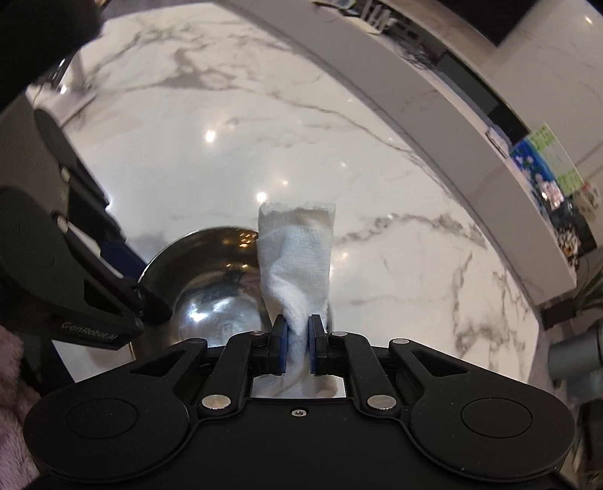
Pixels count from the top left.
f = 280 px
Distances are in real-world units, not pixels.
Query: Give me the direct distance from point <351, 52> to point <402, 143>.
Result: Best guess: 1120 mm.
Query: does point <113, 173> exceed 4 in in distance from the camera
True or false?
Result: true
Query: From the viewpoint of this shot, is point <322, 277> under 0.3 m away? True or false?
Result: true
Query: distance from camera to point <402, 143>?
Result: About 399 mm from the camera.
